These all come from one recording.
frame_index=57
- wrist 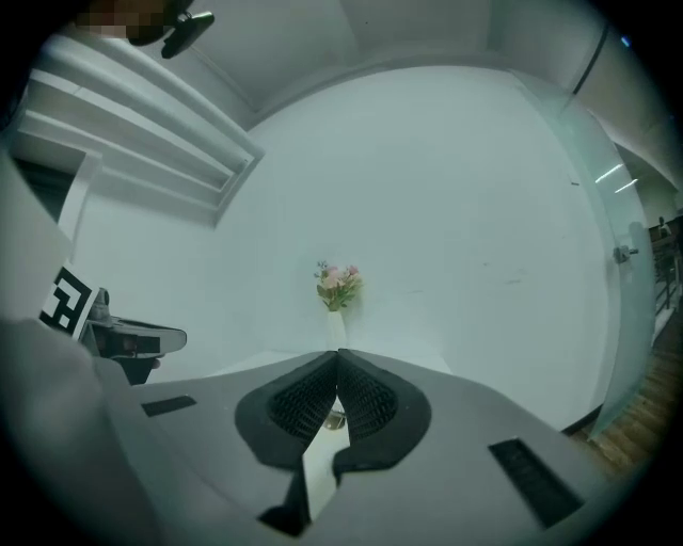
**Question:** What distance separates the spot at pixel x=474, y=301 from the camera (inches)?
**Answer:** about 18.8 in

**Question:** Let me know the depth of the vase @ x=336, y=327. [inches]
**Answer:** about 20.4 in

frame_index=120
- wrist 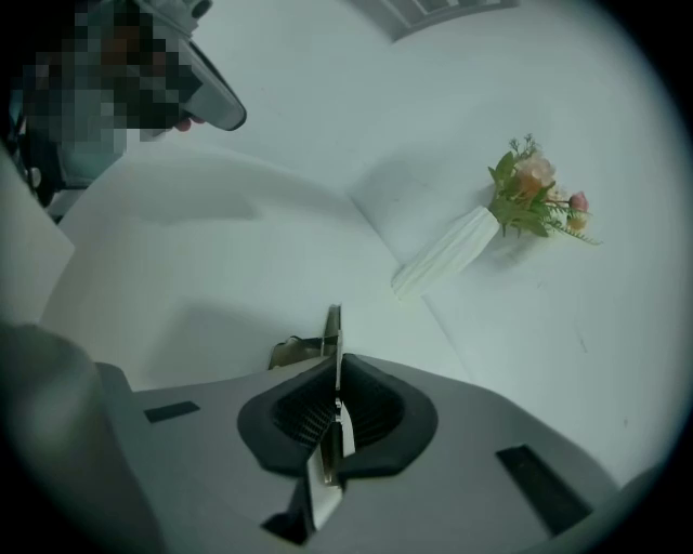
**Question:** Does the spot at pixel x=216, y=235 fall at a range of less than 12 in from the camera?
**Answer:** yes

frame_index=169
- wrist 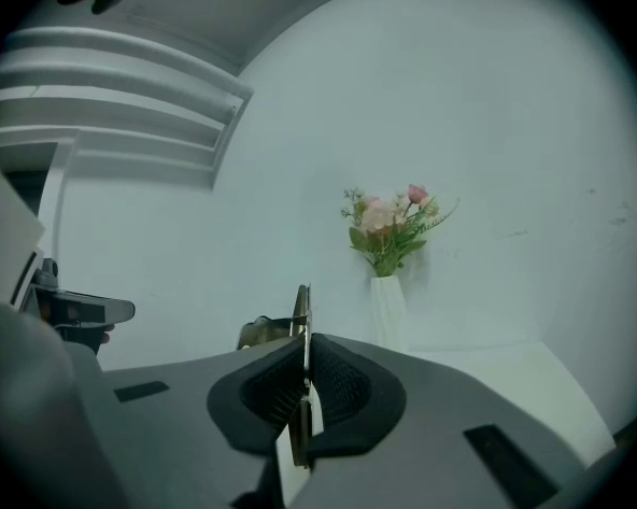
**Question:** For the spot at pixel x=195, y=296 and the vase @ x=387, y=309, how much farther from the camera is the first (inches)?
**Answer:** about 21.8 in

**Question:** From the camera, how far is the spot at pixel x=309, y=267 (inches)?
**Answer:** about 20.0 in

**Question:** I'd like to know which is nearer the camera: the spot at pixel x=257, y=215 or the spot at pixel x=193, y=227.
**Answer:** the spot at pixel x=257, y=215

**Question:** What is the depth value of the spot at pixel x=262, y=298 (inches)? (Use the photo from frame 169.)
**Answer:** about 26.0 in

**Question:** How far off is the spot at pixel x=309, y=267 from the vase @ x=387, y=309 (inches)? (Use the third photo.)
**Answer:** about 11.6 in

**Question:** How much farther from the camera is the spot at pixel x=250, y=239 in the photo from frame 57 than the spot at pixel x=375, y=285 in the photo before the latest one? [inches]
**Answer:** 23.3 in

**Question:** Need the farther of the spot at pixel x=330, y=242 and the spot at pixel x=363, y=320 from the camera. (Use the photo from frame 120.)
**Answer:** the spot at pixel x=330, y=242

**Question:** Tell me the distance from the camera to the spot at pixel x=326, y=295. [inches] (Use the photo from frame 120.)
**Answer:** about 8.1 in

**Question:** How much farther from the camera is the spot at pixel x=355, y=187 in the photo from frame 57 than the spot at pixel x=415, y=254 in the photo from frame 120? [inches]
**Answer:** 11.1 in

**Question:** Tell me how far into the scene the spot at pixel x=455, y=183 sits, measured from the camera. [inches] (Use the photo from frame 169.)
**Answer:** about 10.7 in

